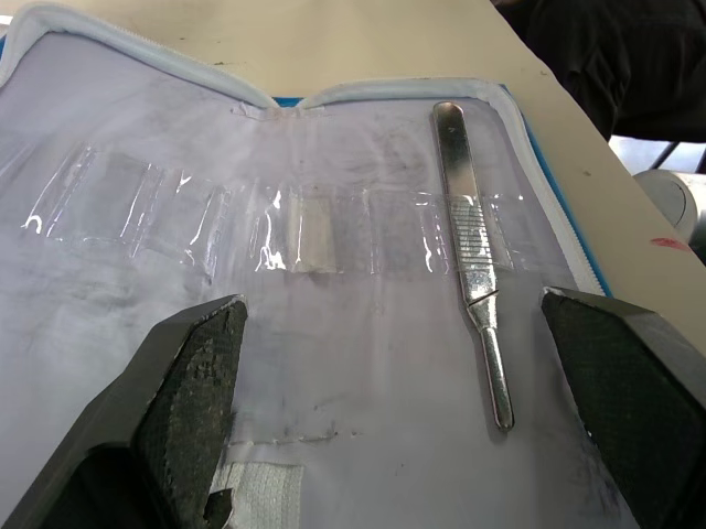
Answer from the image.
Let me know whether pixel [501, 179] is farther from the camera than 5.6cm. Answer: yes
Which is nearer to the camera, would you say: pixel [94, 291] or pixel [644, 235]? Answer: Pixel [94, 291], it seems.
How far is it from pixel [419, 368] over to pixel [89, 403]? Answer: 6.1cm or so.
